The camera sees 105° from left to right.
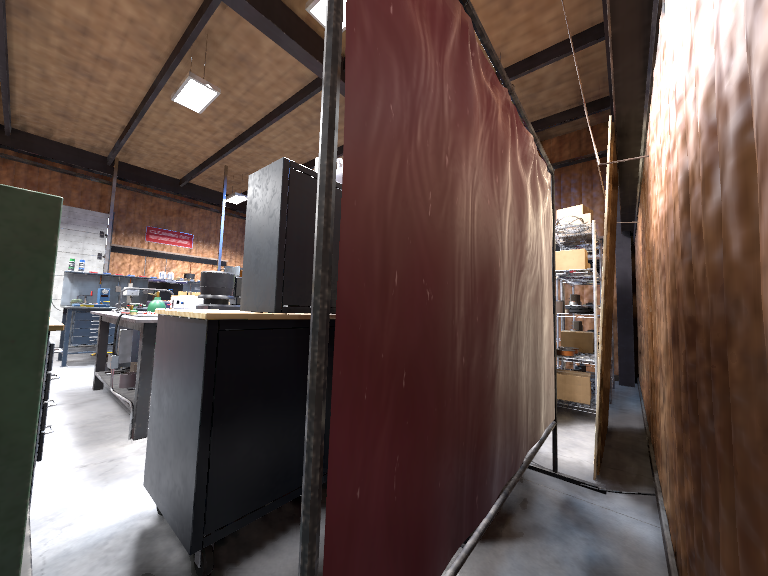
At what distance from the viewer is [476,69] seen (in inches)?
38.04

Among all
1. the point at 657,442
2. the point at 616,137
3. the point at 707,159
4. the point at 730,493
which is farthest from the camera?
the point at 616,137

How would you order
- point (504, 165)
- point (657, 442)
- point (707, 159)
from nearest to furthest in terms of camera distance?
point (707, 159), point (504, 165), point (657, 442)

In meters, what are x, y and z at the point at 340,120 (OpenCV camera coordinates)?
(-0.748, -2.880, 5.101)

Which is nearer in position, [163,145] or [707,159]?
[707,159]

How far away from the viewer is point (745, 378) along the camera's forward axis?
0.419 metres

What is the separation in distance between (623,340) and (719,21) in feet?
16.263

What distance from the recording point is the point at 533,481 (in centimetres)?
174.7

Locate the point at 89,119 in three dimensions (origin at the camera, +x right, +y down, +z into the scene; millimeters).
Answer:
(-5258, -3008, 5297)

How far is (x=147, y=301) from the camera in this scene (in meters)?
5.413

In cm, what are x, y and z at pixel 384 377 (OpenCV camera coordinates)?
(0.1, 17.3, 57.2)

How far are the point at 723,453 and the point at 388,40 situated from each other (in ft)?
3.201

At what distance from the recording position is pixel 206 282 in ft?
8.359

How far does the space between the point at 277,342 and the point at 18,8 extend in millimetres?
5338

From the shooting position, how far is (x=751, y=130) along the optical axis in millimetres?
400

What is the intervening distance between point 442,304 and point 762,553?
0.588m

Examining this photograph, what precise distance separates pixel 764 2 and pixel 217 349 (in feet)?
4.529

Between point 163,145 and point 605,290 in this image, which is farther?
point 163,145

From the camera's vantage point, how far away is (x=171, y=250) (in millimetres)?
7639

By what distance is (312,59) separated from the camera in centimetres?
336.7

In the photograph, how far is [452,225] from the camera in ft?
2.609

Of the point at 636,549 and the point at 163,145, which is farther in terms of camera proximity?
the point at 163,145

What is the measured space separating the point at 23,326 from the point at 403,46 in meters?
1.113
